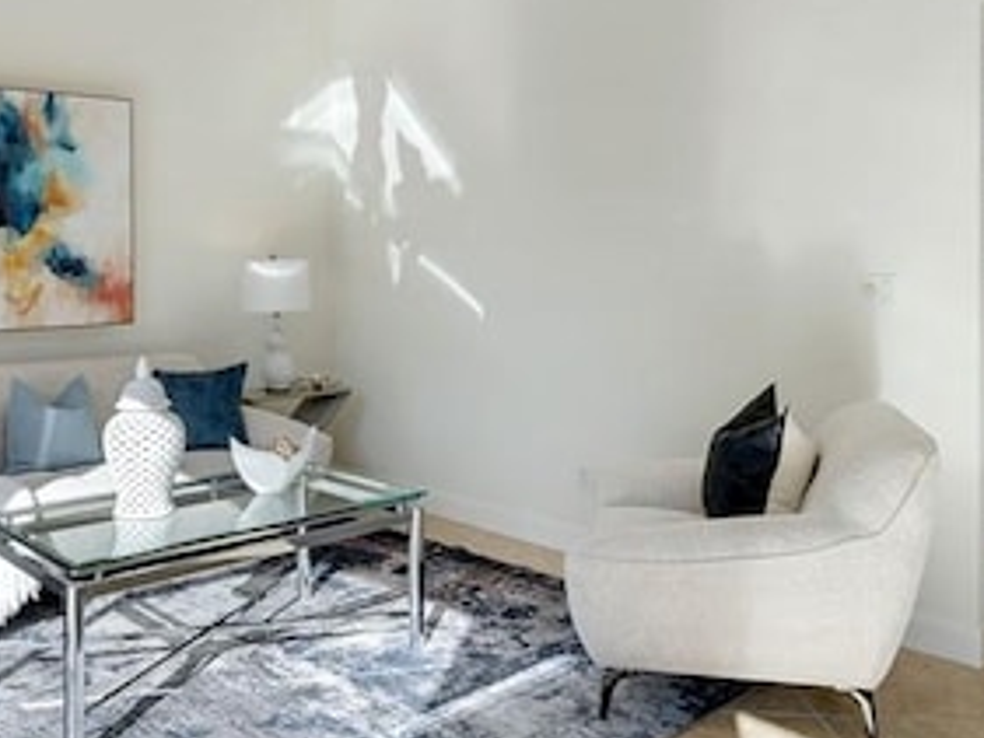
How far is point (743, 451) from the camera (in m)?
2.969
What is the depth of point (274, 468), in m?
3.334
